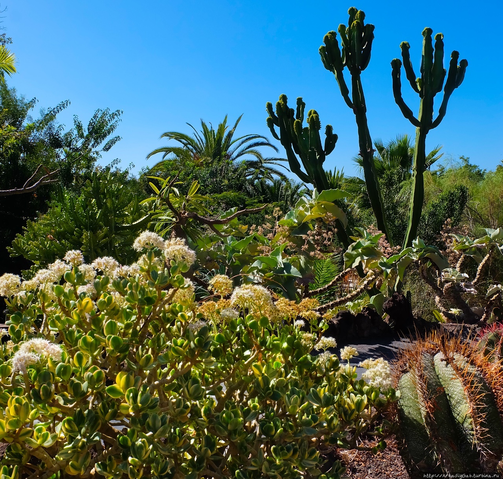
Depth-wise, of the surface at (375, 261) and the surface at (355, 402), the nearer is the surface at (355, 402).
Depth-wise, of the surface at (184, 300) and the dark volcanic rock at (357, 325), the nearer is the surface at (184, 300).
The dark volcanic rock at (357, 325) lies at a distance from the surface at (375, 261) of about 0.5 m.
